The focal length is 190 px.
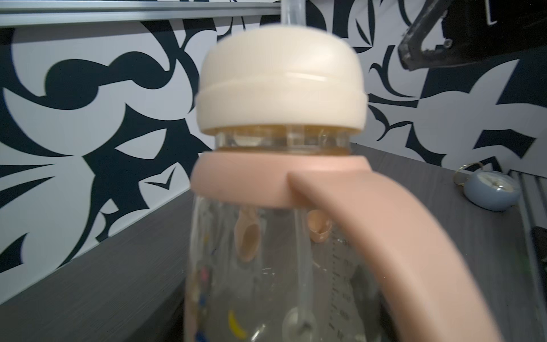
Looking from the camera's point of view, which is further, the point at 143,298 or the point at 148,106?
the point at 148,106

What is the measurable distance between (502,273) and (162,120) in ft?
2.51

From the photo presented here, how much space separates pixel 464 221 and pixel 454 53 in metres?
0.43

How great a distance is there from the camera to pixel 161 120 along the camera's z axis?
49.5cm

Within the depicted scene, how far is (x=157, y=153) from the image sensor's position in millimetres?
509

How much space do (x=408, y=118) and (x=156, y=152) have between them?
0.78 meters

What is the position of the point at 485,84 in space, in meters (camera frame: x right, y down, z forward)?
(0.535, -0.194, 0.492)

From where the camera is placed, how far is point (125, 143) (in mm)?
451

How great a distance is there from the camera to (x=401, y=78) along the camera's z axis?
1.990ft

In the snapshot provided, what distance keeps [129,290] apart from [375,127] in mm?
822

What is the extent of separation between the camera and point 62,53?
1.126 ft

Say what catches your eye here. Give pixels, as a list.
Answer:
- peach two-handle ring (251,180)
- cream round collar (281,86)

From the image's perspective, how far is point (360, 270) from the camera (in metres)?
0.07

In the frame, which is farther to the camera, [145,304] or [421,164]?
[421,164]

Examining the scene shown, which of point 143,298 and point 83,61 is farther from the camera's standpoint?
point 83,61

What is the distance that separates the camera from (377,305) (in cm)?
6.1

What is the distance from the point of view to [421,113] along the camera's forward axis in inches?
24.08

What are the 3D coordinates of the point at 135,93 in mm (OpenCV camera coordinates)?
(-332, -154, 439)
